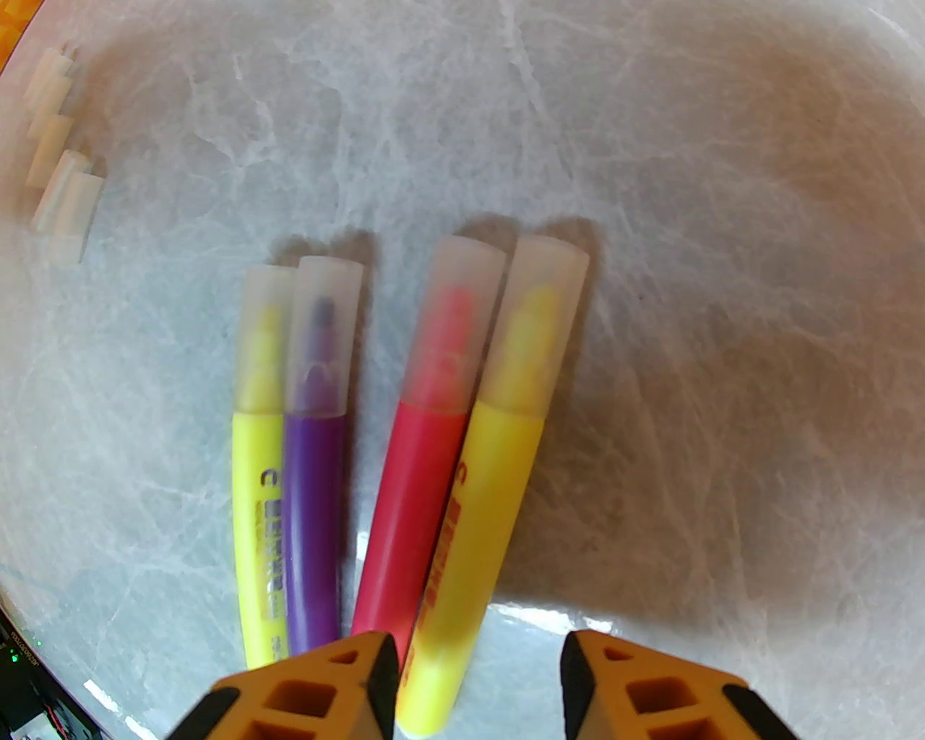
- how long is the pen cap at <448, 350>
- about 1.5 in
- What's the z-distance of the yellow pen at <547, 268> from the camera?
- about 3.9 in
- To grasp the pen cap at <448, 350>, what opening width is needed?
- about 0.6 in
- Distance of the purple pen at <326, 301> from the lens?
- about 4.1 in
